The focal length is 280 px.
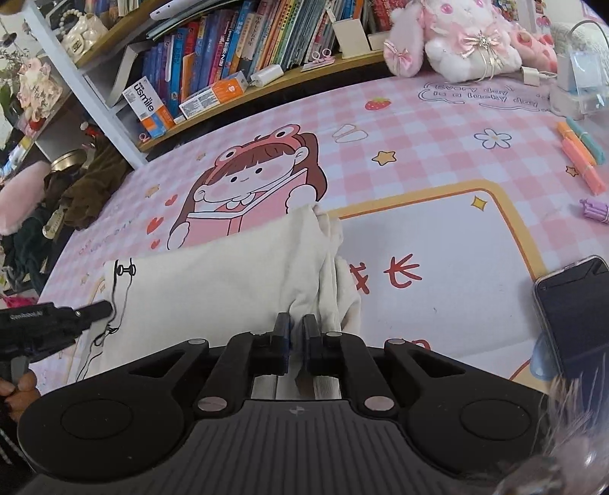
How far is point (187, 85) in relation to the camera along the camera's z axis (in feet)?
1.740

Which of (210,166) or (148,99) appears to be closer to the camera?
(210,166)

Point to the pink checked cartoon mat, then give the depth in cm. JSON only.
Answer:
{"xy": [418, 152], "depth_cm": 25.6}

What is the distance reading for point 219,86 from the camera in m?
0.486

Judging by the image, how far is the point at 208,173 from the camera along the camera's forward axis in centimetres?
40.2

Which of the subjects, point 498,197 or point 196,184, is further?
point 196,184

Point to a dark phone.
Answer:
[571, 316]

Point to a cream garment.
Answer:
(228, 266)

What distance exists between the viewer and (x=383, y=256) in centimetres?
20.1

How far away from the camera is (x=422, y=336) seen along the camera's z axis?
155 millimetres

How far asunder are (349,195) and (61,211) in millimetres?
782

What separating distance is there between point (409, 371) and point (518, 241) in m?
0.166

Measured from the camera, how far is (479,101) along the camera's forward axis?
0.276 metres

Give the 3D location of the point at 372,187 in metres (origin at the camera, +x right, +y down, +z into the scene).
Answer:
(0.071, -0.061, 0.249)

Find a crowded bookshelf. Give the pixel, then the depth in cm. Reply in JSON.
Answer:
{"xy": [247, 41], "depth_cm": 45.5}

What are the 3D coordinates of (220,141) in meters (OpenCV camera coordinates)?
(-0.132, -0.201, 0.469)

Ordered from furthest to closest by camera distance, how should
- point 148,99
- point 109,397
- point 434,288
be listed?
point 148,99 > point 434,288 > point 109,397

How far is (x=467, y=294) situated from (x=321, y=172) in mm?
194

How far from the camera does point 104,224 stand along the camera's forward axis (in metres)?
0.493

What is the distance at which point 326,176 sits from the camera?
283mm

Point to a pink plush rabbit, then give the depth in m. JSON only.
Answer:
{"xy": [456, 34], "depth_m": 0.265}

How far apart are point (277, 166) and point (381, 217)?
16.2cm
